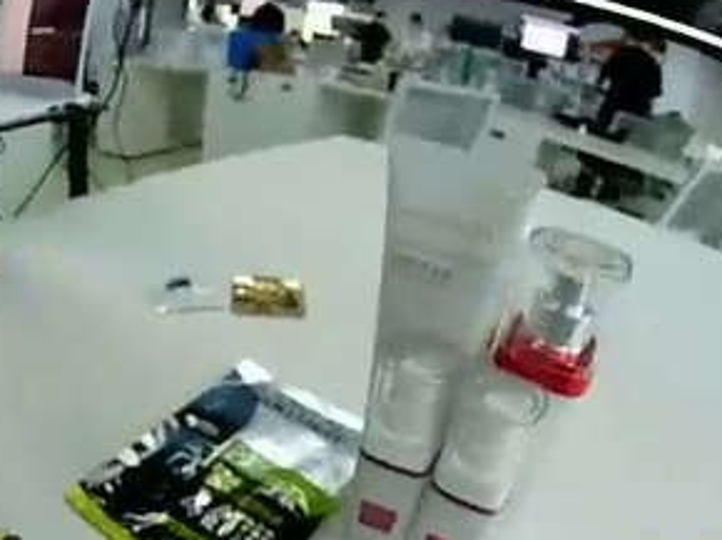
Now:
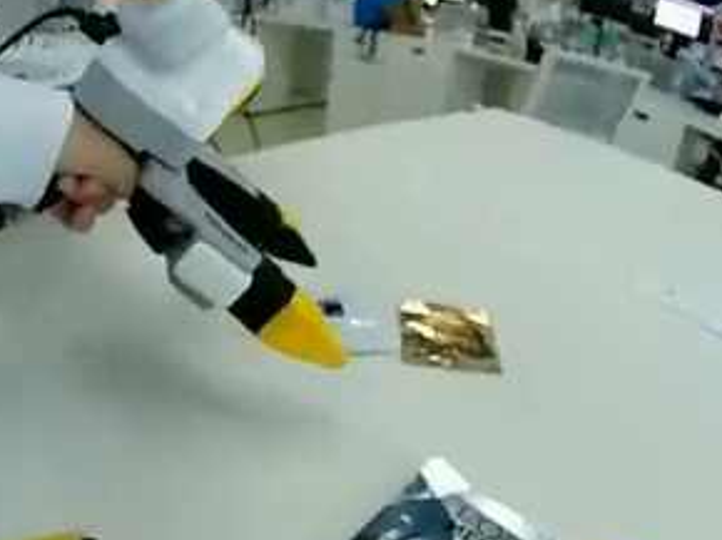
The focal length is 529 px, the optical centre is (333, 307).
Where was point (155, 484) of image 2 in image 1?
[59, 387]
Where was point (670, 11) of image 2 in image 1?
[537, 33]
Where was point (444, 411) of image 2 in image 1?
[258, 339]
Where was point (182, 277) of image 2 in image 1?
moved
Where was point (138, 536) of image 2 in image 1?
[48, 415]
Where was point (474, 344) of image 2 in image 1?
[286, 301]
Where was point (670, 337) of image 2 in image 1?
hidden
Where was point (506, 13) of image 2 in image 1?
[379, 46]
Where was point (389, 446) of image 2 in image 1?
[214, 356]
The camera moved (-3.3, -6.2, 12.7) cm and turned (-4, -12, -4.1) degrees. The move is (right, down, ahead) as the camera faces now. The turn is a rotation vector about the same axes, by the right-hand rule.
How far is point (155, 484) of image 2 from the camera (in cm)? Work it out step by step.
Match in image 1: (59, 387)
Lens distortion: too large to triangulate
Estimated depth: about 22.3 cm
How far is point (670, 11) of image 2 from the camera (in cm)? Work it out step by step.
Match in image 1: (537, 33)
Lens distortion: too large to triangulate
Estimated depth: about 333.1 cm
